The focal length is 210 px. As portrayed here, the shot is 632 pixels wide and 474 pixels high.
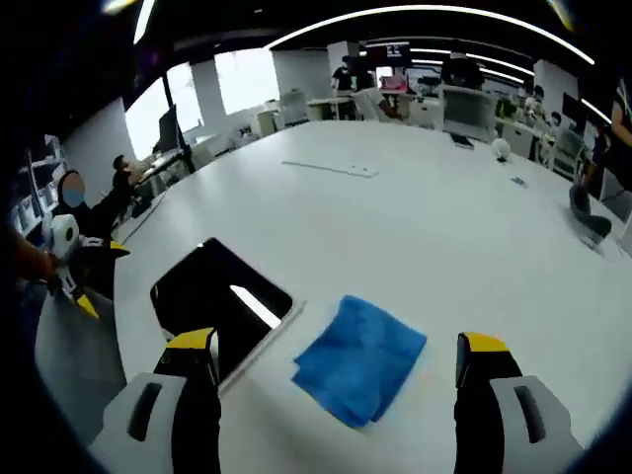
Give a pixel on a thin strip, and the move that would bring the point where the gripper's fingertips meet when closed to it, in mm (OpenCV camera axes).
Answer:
(330, 169), offset (-6, -231, 359)

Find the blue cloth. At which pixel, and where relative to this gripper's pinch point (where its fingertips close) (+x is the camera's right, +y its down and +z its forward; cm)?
[359, 357], offset (1.6, 4.4, 3.0)

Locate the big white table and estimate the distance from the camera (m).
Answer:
(425,208), 0.323 m

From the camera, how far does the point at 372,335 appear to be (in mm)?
170

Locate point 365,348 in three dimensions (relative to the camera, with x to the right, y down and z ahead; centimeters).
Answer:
(3.3, 9.2, 16.3)

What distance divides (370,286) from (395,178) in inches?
11.07

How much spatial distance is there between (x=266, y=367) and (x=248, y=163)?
658 millimetres

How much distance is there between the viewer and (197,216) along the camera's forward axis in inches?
16.28

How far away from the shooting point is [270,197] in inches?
16.52

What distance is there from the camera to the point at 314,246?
28.8cm

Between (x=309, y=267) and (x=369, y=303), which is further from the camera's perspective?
(x=309, y=267)

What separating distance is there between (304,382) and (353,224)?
22.8 cm

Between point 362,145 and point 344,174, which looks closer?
point 344,174

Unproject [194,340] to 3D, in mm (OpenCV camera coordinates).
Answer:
(-68, 50, 81)

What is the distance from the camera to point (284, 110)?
3.13m

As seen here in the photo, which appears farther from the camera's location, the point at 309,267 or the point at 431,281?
the point at 309,267

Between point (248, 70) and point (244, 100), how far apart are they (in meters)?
0.92

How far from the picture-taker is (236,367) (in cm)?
16.2

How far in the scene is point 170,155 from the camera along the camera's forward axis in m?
0.74

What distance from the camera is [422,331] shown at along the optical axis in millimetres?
177

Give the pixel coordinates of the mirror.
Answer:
[218,297]
